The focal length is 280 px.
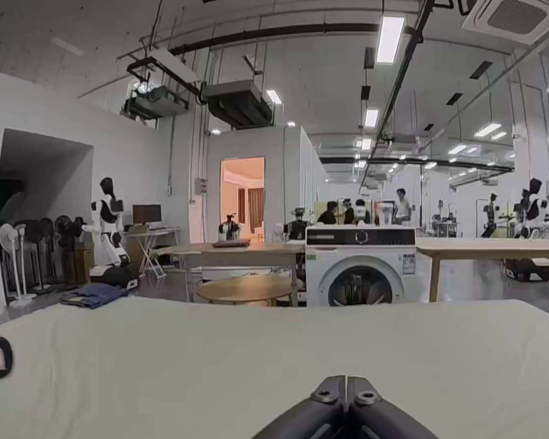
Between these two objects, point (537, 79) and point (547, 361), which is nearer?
point (547, 361)

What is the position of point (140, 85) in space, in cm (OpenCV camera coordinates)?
(-295.3, -282.7, 528.4)

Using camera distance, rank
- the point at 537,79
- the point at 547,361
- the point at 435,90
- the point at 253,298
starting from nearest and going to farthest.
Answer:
the point at 547,361
the point at 253,298
the point at 537,79
the point at 435,90

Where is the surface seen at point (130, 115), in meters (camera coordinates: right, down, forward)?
(-3.340, -2.349, 5.737)

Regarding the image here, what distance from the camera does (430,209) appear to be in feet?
23.397

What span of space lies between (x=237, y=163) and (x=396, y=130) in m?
5.310

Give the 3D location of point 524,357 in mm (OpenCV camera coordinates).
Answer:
(564, 313, 410)

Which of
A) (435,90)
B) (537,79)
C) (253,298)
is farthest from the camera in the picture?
(435,90)

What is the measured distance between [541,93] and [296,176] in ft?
21.024

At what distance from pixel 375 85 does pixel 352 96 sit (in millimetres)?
829

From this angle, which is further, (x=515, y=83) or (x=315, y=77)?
(x=315, y=77)

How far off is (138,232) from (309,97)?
6.578m

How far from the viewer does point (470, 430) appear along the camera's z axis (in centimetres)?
26.3

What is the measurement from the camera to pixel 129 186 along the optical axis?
17.967 feet

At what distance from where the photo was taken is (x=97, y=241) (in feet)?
14.825

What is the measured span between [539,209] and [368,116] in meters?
4.921

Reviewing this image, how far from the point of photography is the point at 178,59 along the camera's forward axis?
395.1 centimetres

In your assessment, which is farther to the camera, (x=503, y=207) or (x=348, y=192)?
(x=348, y=192)

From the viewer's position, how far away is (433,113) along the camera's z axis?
788.8 centimetres

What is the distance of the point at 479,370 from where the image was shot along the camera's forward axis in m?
0.417

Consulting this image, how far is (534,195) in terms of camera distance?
2.866m

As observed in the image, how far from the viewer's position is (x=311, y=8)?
379.4 cm

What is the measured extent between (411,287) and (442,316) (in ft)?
1.954
